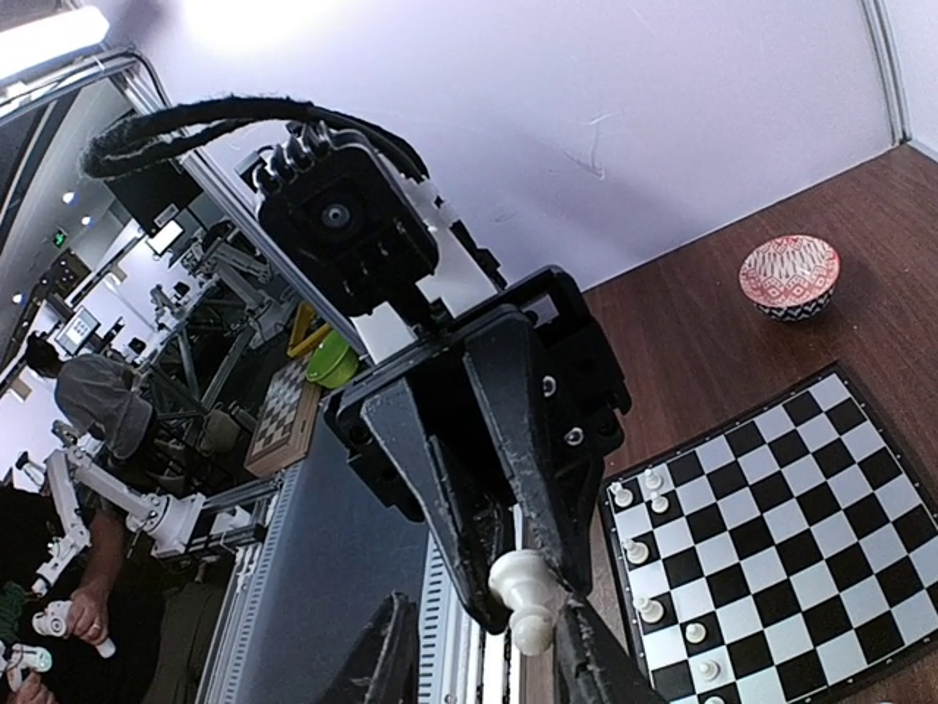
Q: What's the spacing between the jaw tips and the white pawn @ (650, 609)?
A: 33.5 centimeters.
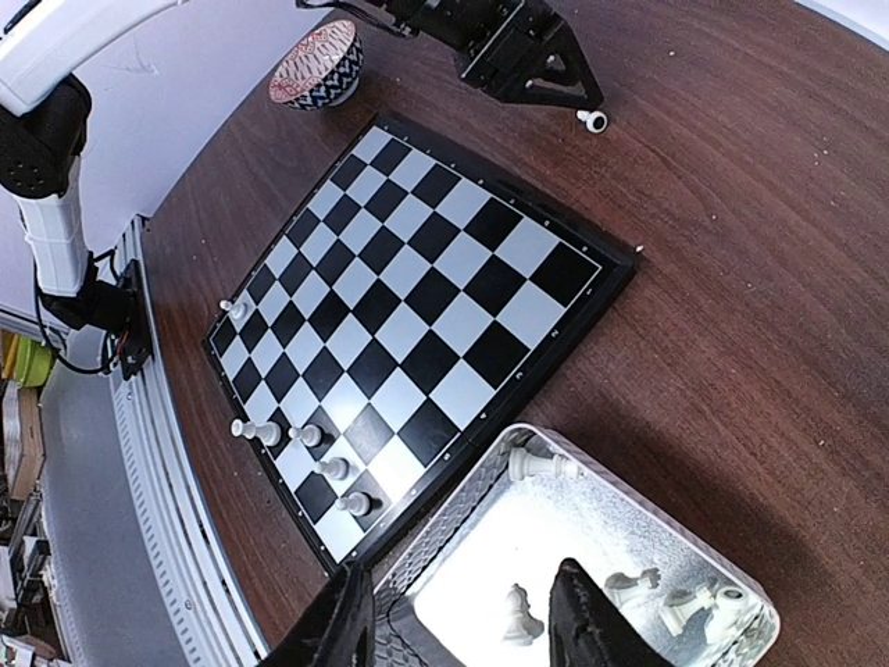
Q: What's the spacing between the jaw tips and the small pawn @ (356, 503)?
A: 21.2 centimeters.
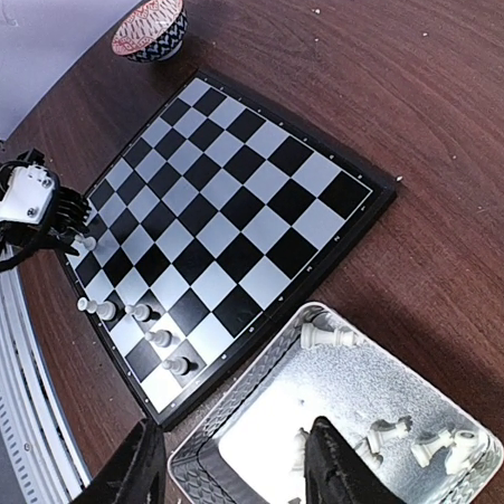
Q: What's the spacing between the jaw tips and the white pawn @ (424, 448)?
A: 19.4 centimeters.
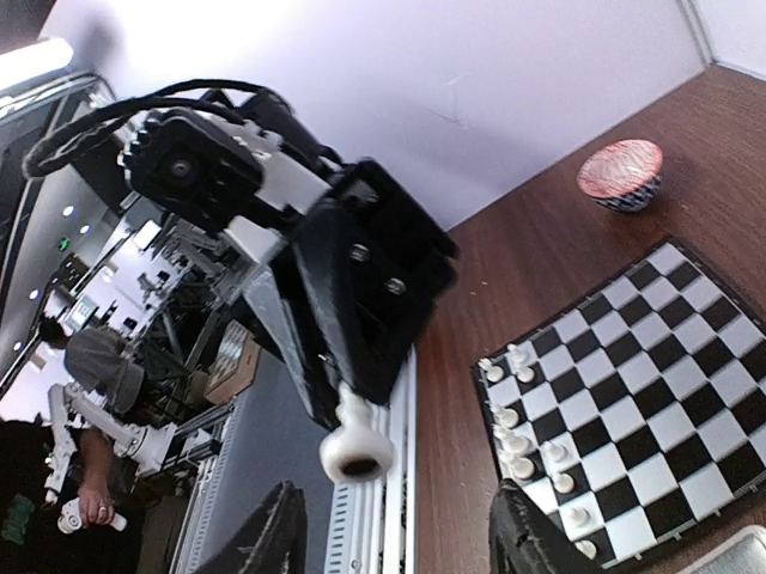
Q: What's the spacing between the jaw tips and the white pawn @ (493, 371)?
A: 35.0 centimeters.
